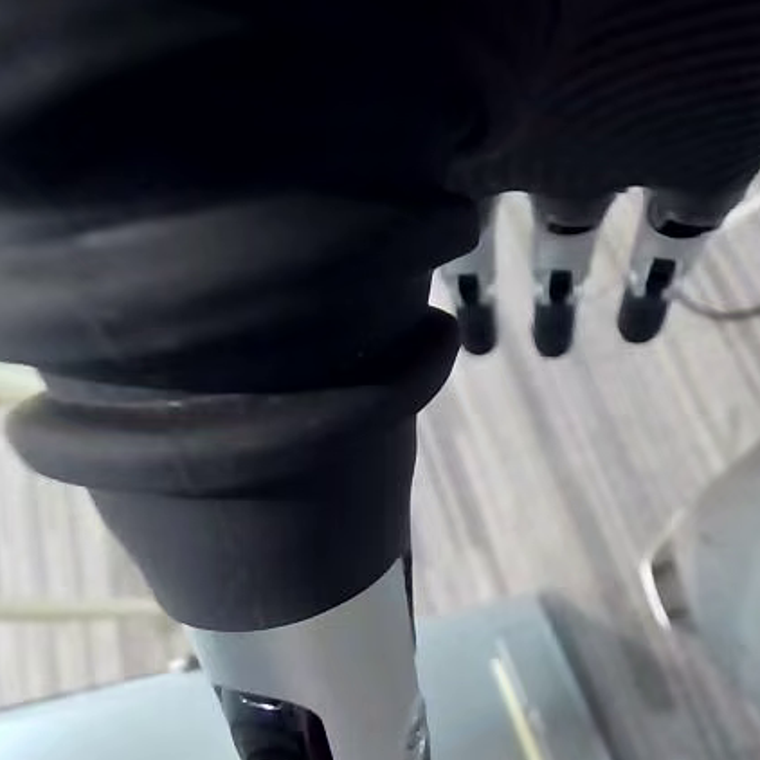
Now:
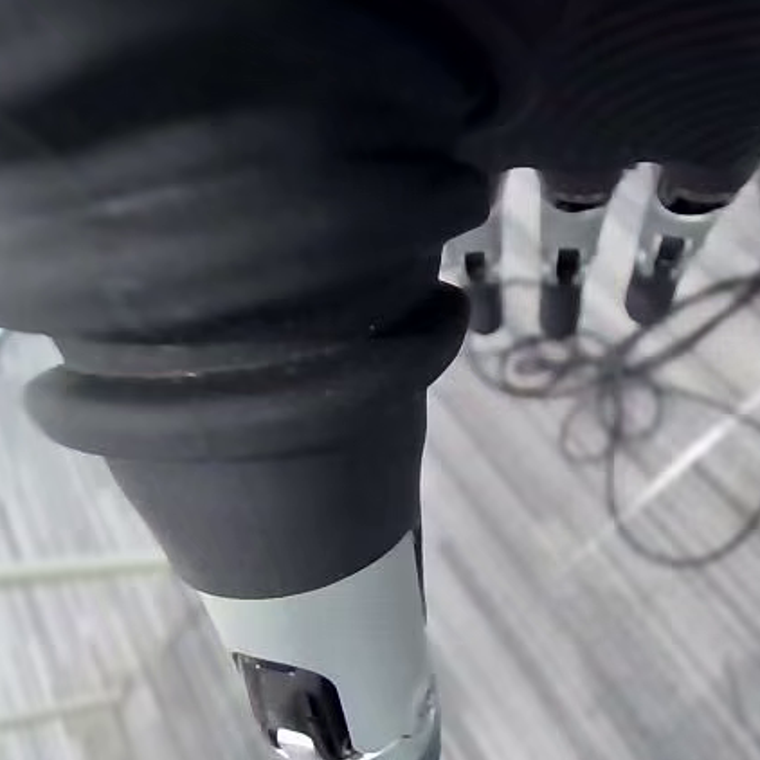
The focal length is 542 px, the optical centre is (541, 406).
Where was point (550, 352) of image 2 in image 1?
hidden
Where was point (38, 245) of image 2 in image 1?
on the gripper
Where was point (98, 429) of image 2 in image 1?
on the gripper
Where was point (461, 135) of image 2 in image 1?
on the gripper
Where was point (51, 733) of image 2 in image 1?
hidden
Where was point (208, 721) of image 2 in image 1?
hidden
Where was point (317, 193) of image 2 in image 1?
on the gripper
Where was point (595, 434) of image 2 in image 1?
hidden
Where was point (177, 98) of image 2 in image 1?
on the gripper
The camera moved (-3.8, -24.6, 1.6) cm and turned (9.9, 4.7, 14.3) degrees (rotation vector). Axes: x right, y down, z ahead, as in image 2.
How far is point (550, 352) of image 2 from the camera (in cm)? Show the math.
Match in image 1: hidden, so can't triangulate
Estimated depth ≈ 72.1 cm
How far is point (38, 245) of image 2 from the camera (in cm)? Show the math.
Match in image 1: it moves with the camera, so can't triangulate
Estimated depth ≈ 3.9 cm
